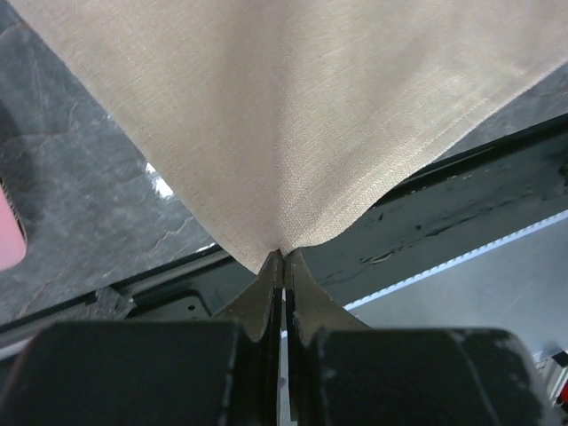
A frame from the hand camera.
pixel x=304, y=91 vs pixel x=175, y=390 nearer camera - Pixel x=175, y=390.
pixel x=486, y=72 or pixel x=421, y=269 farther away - Pixel x=421, y=269.
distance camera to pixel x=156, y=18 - 17.1 cm.
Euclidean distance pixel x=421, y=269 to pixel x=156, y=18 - 34.7 cm.
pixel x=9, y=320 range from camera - 27.3 cm.
